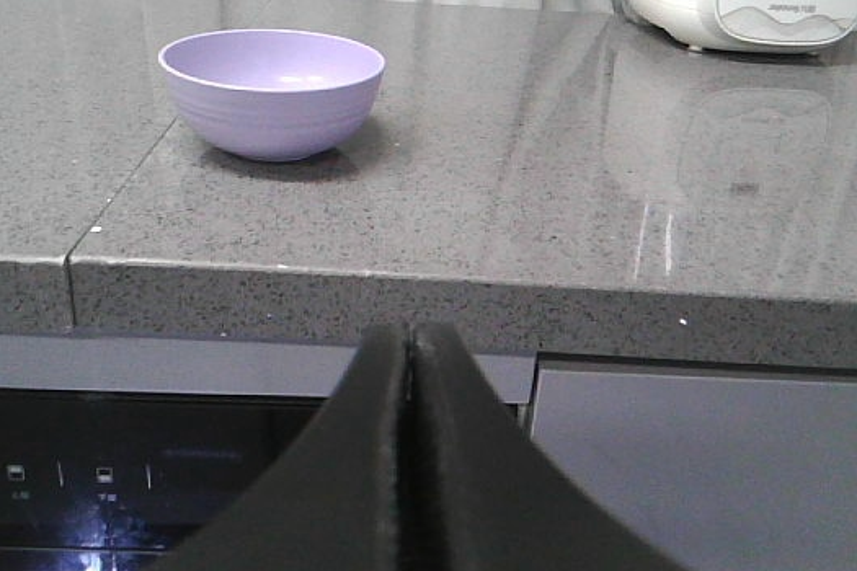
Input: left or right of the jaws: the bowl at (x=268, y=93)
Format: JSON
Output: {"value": "left"}
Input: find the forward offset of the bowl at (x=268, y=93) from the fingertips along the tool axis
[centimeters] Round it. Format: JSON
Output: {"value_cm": 31}
